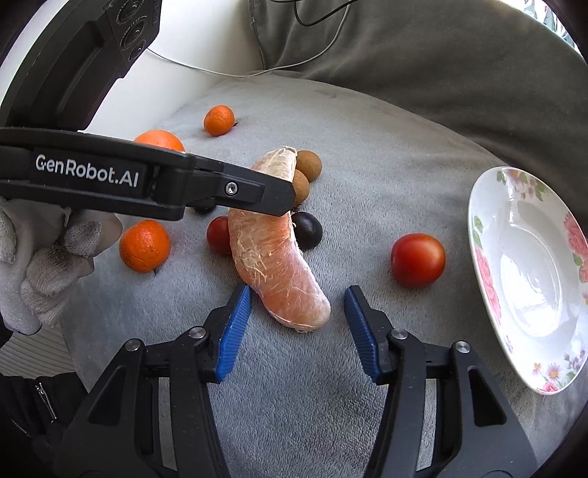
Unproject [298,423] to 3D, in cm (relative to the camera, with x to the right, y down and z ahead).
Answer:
(0.2, 9.2, 8.1)

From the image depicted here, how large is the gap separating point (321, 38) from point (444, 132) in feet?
0.763

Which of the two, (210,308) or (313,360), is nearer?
(313,360)

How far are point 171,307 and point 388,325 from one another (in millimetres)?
123

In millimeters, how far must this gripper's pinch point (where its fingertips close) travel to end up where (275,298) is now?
24

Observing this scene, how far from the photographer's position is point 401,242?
113 millimetres

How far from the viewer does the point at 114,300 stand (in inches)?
5.02

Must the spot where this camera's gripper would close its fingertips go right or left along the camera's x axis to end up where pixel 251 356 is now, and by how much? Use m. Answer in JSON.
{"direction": "left", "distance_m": 0.024}

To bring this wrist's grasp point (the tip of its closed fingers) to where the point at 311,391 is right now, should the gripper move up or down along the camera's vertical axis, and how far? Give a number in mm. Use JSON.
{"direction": "down", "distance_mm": 41}

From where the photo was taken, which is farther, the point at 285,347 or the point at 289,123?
the point at 289,123

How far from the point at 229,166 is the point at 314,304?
0.072 metres

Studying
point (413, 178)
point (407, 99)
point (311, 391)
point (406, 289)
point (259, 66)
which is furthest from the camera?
point (259, 66)

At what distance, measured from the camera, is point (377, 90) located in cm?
25.4

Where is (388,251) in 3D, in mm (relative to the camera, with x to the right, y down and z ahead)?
(57, 12, 130)

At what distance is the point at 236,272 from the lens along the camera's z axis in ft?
0.434

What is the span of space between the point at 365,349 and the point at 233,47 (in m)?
0.471

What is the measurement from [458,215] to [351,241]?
0.287 feet

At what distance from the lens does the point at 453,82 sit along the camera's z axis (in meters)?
0.172

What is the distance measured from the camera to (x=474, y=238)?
0.095 meters

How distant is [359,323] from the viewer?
3.42 inches

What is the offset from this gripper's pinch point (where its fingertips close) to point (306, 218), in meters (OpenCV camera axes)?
(0.005, -0.045, 0.003)

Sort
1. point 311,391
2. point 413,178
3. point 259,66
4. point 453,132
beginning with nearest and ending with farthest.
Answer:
point 311,391, point 413,178, point 453,132, point 259,66

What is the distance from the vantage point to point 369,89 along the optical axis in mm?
261

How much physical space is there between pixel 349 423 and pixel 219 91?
43.4cm

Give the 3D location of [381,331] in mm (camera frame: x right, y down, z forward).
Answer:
(33, 38, 76)

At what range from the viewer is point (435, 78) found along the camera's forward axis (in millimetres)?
186
